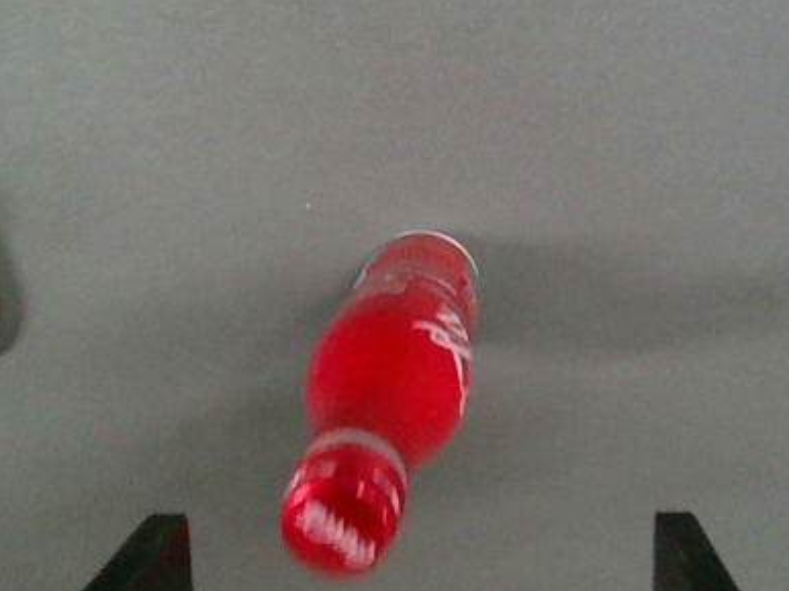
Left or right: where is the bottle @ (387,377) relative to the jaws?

Left

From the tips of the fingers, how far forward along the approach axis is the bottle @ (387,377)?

2.3in

